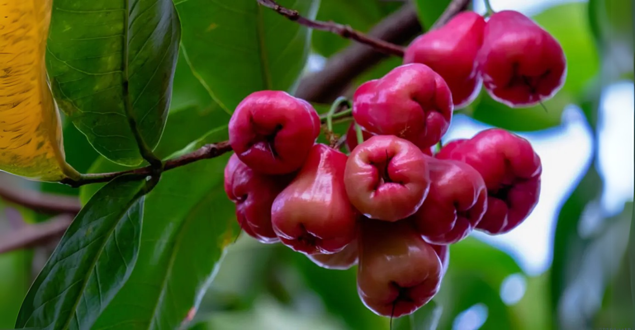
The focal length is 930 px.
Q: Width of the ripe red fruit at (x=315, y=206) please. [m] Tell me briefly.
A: Best guess: 0.039 m.
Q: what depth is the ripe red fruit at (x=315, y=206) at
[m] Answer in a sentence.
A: It's 0.437 m away.
